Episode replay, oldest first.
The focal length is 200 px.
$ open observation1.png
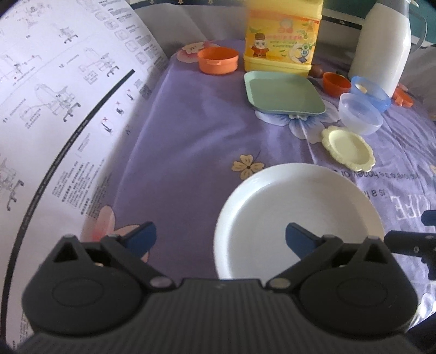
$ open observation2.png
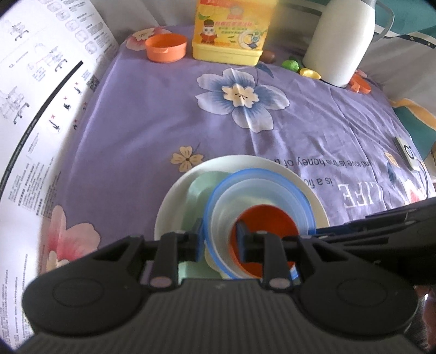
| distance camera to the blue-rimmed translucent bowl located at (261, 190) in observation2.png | 17.3cm |
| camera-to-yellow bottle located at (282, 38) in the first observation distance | 31.6cm |
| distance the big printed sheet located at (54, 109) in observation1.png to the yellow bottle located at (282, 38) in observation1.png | 41.8cm |
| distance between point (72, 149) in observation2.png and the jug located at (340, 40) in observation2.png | 58.6cm |
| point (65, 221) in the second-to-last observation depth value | 20.0cm |
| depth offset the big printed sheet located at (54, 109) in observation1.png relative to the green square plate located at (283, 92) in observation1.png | -13.7cm |
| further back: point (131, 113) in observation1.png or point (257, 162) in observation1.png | point (131, 113) in observation1.png |
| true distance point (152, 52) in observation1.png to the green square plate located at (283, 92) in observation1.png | 37.9cm |
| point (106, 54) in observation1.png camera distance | 31.2cm |
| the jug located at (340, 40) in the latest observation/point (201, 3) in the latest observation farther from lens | the jug located at (340, 40) in the latest observation |
